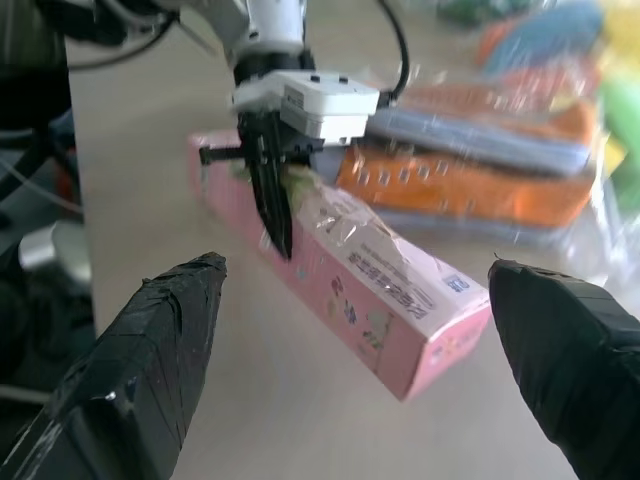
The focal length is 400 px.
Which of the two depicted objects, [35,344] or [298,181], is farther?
[35,344]

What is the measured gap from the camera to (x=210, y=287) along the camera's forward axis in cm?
9.1

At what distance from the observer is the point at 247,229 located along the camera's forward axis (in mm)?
302

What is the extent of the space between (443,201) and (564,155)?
102 mm

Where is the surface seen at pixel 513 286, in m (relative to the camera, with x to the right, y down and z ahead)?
(0.045, 0.010, 0.089)

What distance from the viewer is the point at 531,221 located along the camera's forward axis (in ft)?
1.069

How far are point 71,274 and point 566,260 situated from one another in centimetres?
49.2

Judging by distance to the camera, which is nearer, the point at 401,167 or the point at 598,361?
the point at 598,361

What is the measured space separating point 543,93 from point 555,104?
1.26 inches

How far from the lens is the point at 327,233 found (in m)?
0.235

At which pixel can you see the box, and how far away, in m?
[390,301], 0.200 m

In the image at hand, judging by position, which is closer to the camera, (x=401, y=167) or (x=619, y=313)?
(x=619, y=313)

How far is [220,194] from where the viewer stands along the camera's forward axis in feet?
1.037

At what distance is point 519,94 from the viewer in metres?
0.392

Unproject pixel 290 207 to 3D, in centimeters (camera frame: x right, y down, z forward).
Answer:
(-1.6, -2.2, 25.5)

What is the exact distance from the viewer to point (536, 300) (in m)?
0.080

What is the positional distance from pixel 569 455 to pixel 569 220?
1.000ft

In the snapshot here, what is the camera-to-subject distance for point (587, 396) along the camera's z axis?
0.212ft
